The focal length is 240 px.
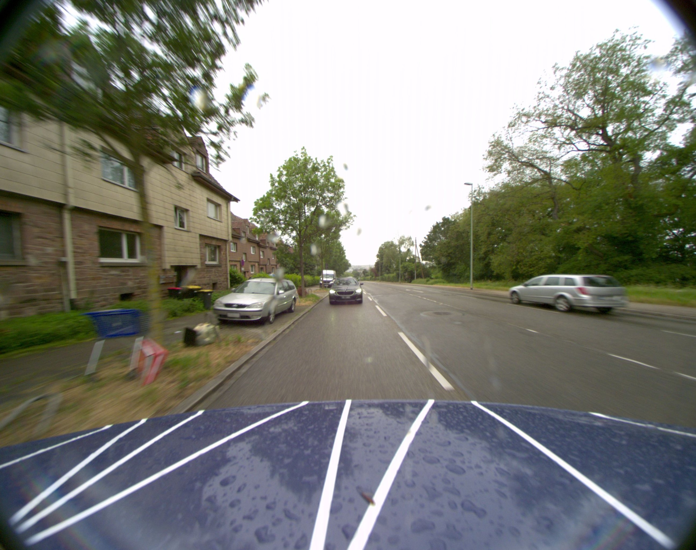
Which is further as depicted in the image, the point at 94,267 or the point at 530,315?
the point at 530,315

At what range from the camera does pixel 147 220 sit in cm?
980

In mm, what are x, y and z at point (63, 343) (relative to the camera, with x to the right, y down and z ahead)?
(-6502, 1498, 5556)

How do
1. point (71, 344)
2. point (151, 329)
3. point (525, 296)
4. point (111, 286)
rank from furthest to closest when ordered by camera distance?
point (525, 296), point (111, 286), point (71, 344), point (151, 329)

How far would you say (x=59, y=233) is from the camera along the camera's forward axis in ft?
22.7

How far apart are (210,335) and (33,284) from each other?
543 centimetres

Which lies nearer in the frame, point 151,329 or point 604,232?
point 151,329

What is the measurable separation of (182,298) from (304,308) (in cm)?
544

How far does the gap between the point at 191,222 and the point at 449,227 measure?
49.7 m

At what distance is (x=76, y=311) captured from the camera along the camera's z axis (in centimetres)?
714

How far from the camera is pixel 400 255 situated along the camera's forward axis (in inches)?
2663

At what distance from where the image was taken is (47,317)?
6.59 meters

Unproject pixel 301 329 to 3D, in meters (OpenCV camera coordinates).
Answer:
(-1.53, 1.65, 7.79)

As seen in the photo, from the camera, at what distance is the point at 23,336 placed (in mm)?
5151

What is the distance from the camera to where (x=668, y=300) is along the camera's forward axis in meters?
11.6

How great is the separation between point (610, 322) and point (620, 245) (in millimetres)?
20908

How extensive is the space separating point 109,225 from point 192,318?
4158mm

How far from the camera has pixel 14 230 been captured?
6121mm

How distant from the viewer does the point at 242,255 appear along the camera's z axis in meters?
30.8

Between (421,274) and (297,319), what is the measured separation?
53.6 m

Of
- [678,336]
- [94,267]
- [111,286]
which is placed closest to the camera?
[678,336]

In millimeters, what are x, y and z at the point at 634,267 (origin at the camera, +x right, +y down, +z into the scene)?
(24439, -921, 20973)

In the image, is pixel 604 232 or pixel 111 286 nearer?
pixel 111 286
